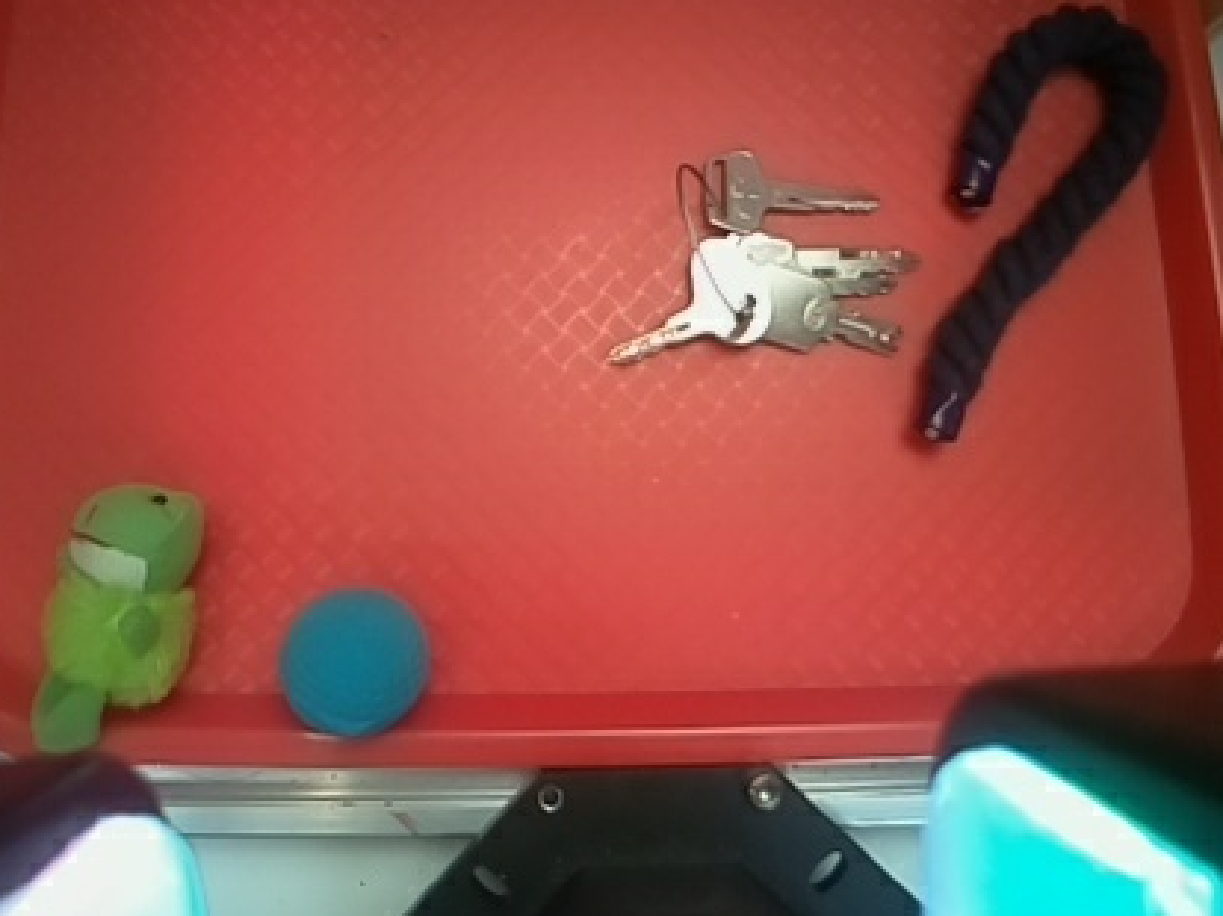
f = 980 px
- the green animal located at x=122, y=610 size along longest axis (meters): 0.06
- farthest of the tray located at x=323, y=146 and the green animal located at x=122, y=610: tray
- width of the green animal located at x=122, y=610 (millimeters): 41
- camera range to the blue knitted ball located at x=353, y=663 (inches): 11
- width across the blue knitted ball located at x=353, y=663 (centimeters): 4
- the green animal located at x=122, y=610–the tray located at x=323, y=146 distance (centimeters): 16
